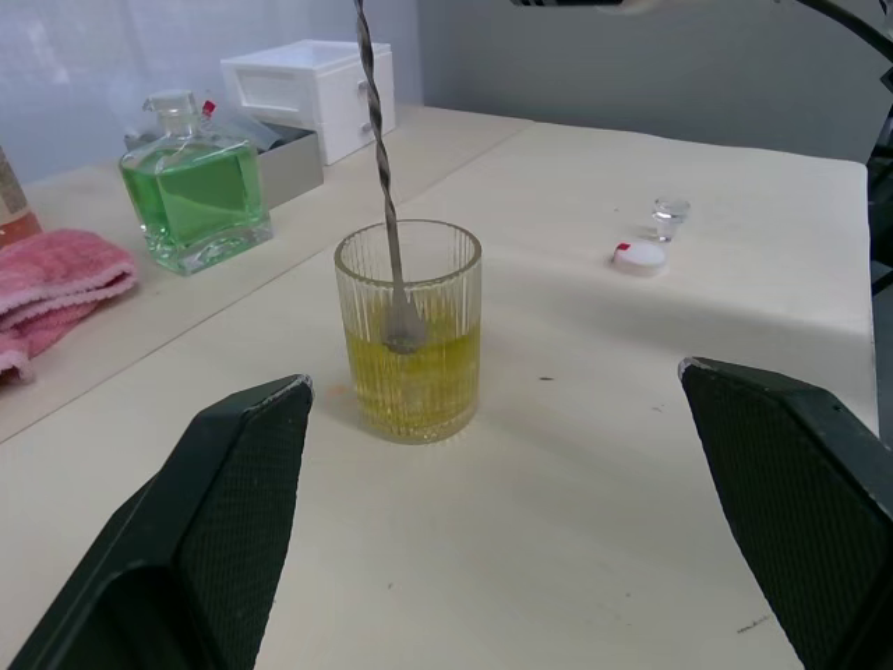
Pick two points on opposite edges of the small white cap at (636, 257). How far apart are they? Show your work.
Actual size: about 3.7 cm
Edges: (616, 252), (665, 264)
Size in pixels = sqrt((665 - 616)^2 + (264 - 252)^2) = 50 px
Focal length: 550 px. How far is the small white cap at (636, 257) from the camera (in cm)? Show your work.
Distance = focal length * actual size / size in pixels = 550 * 3.7 / 50 = 40.7 cm
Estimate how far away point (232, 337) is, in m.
0.361
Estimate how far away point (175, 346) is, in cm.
35.2
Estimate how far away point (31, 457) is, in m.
0.277
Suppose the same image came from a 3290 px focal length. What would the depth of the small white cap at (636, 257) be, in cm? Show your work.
Distance = focal length * actual size / size in pixels = 3290 * 3.7 / 50 = 243.5 cm
